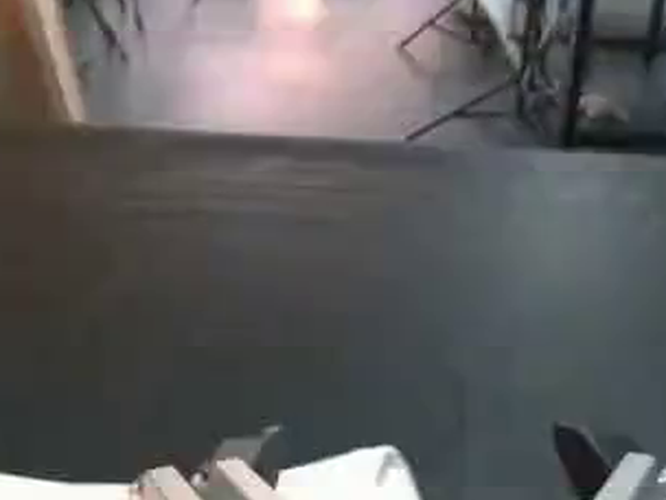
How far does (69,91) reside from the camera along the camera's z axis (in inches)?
45.20

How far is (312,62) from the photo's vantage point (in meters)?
3.239

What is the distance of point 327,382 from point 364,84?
2792 mm

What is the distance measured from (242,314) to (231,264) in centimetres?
4.5

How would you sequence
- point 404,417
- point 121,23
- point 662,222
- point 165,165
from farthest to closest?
point 121,23 → point 165,165 → point 662,222 → point 404,417

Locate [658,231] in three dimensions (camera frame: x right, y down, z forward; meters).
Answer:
(0.186, -0.011, 0.394)

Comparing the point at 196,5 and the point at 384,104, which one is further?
the point at 196,5

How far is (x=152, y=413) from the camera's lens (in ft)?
0.979

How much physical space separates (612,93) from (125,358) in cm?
284.5

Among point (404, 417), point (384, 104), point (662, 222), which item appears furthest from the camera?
point (384, 104)

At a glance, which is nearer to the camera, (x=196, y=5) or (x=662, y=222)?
(x=662, y=222)

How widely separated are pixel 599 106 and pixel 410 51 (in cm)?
103.3

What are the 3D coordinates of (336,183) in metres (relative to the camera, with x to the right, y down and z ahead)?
(0.003, -0.042, 0.458)

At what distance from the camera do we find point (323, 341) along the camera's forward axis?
0.330m

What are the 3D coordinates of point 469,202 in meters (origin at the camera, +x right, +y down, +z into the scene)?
(0.083, -0.028, 0.428)

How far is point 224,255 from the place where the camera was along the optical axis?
395mm

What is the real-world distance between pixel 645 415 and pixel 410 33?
3.400m

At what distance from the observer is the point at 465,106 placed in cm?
258.0

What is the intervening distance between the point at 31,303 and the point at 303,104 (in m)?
2.534

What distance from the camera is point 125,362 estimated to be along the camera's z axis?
0.325 metres

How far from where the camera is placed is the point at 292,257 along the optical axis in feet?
1.275

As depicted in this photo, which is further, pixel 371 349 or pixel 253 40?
pixel 253 40

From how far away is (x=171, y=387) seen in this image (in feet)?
1.019
